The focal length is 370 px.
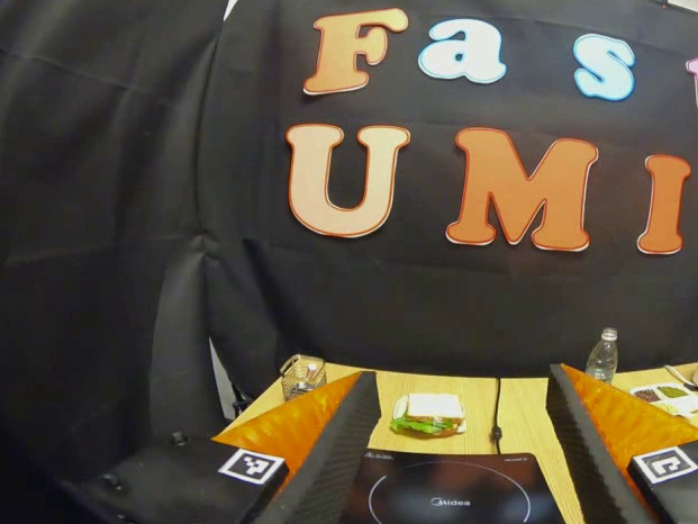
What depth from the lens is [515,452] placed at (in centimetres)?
51.3

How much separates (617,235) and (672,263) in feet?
0.662

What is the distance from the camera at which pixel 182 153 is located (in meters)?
0.863

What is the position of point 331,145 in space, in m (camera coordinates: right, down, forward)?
(-0.058, -0.336, 0.893)

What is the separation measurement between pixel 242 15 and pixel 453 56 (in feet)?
2.286

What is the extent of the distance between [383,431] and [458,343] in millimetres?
385

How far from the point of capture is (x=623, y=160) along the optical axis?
2.177 ft

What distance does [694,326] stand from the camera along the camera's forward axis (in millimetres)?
652

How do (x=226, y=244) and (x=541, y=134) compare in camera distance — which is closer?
(x=541, y=134)

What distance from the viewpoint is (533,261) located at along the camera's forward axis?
796 mm

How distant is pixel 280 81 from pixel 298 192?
37.4 centimetres

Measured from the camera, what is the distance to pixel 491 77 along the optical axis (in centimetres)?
74.0

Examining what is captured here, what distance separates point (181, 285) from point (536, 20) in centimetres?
122.4

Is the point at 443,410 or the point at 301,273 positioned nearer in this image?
the point at 443,410

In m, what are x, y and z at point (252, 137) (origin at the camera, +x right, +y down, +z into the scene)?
(-0.297, -0.382, 0.956)

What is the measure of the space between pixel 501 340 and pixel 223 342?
80.4 centimetres

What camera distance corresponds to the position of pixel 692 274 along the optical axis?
63.9cm

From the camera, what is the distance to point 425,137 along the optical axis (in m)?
0.813

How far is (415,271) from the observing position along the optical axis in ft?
2.940

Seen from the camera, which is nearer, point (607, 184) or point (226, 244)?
point (607, 184)

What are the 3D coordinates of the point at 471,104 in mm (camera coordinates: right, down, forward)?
(284, -441, 765)
